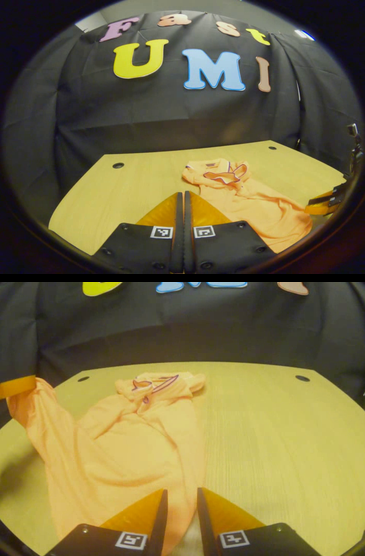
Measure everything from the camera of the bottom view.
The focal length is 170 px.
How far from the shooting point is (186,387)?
0.343 meters

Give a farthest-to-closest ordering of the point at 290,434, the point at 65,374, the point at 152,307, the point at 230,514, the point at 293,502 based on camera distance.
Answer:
the point at 65,374 → the point at 152,307 → the point at 290,434 → the point at 293,502 → the point at 230,514

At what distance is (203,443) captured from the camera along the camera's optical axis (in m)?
0.245

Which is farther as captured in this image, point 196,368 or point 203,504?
point 196,368

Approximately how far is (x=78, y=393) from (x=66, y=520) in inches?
18.79

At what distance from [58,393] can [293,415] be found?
0.769m

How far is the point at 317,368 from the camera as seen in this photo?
506 millimetres

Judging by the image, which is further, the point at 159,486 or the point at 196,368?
the point at 196,368

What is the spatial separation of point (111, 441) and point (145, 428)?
65mm

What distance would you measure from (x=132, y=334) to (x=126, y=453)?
0.609 metres

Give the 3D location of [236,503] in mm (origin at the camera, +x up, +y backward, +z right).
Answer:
(-108, -157, 61)

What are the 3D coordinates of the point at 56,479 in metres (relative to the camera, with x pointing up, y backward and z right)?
(-0.103, -0.181, -0.190)

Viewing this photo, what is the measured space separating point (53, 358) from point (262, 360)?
1.134 metres

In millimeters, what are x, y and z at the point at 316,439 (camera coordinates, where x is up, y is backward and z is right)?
(-41, -217, 232)

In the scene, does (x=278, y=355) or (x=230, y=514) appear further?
(x=278, y=355)

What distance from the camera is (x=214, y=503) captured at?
11.4 centimetres

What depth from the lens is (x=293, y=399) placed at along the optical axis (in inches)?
13.00

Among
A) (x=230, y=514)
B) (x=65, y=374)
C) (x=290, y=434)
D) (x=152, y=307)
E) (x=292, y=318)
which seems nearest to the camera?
(x=230, y=514)

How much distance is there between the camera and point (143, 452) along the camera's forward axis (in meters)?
0.238

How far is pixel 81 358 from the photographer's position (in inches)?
27.70

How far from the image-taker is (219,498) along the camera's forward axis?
0.396 feet

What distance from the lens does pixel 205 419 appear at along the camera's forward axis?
298mm

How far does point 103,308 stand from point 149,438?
733 mm
